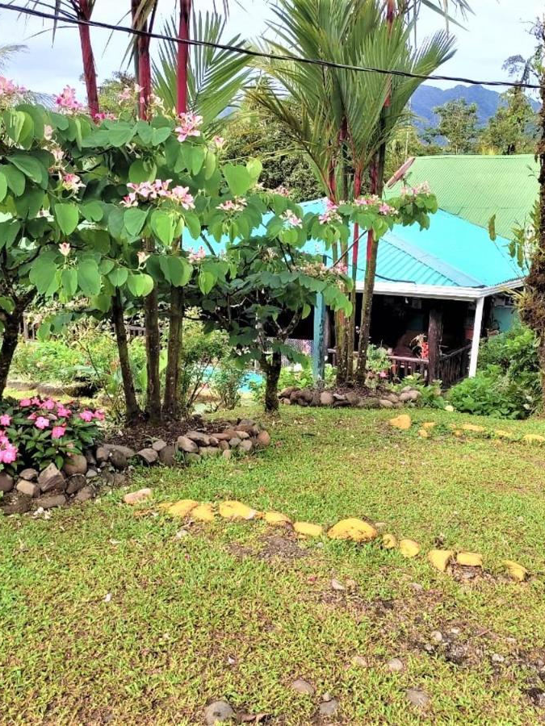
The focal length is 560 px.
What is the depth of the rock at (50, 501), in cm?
303.5
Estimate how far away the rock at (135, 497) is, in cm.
314.9
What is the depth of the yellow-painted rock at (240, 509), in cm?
301.8
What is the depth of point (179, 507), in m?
3.037
